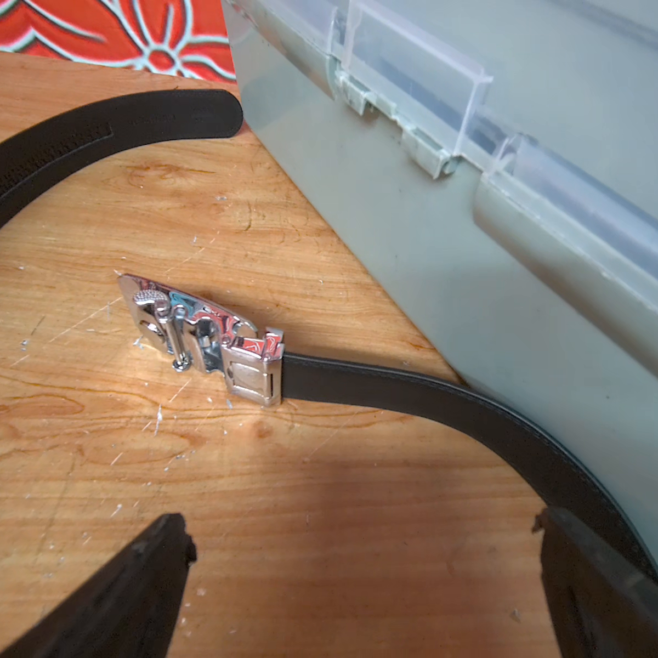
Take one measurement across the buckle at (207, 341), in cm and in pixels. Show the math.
True size ≈ 7.6 cm
Edges: (130, 310), (280, 371)
Size in the image = √((280 − 130)² + (371 − 310)²) = 162 px
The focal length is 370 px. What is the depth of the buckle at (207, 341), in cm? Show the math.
Distance from the camera = focal length × true size ÷ size in the image = 370 × 7.6 ÷ 162 = 17.4 cm
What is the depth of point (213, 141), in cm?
30.5
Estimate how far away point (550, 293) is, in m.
0.124
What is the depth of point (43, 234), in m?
0.224
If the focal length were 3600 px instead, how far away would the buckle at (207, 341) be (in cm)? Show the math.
Distance from the camera = focal length × true size ÷ size in the image = 3600 × 7.6 ÷ 162 = 168.9 cm
